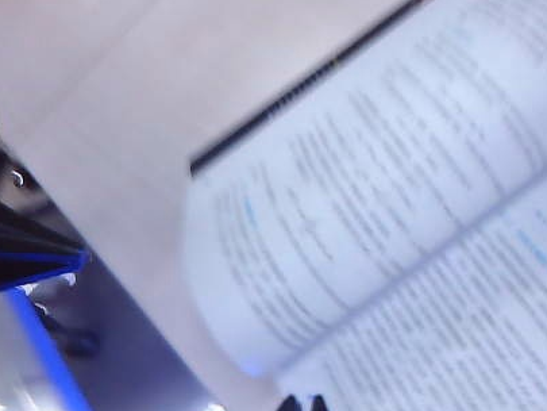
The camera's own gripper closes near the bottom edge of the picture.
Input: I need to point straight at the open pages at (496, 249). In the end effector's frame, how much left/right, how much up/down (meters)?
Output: It's 0.07 m right and 0.10 m down in the gripper's frame.
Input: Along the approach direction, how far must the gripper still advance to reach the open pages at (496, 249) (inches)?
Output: 6 in.
